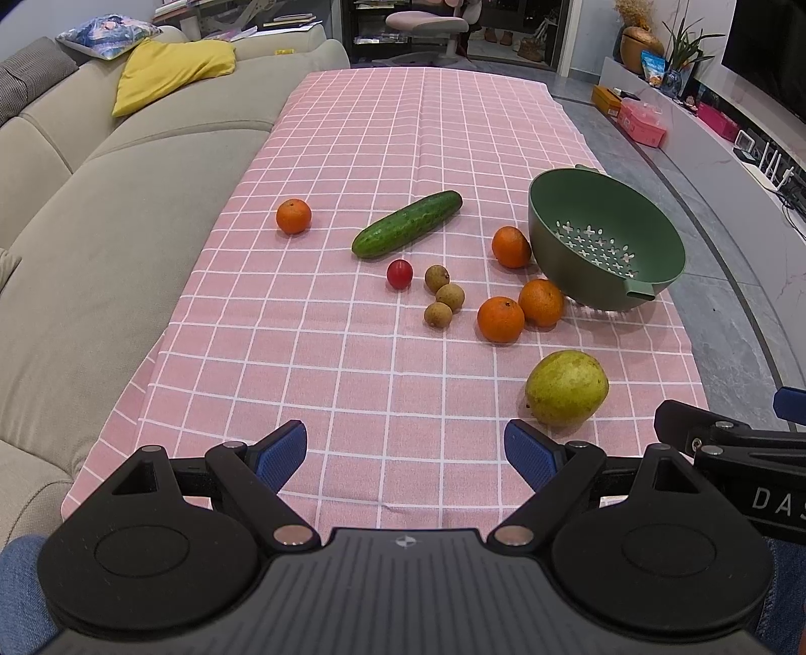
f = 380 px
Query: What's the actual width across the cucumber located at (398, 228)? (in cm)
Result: Approximately 3.9 cm.
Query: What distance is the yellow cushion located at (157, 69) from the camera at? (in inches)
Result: Approximately 32.1 in.
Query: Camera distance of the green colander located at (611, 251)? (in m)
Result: Approximately 0.447 m.
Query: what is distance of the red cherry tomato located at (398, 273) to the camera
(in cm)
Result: Approximately 38.2 cm.
